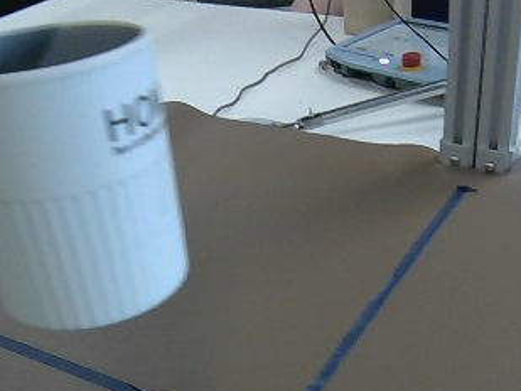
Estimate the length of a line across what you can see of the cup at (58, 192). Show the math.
Real size ≈ 12.4 cm
Endpoints: (28, 31), (84, 327)
Apparent size = sqrt((84 - 28)^2 + (327 - 31)^2) = 301 px
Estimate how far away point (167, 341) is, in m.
0.549
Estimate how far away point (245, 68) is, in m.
1.281
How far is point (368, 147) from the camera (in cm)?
77.4
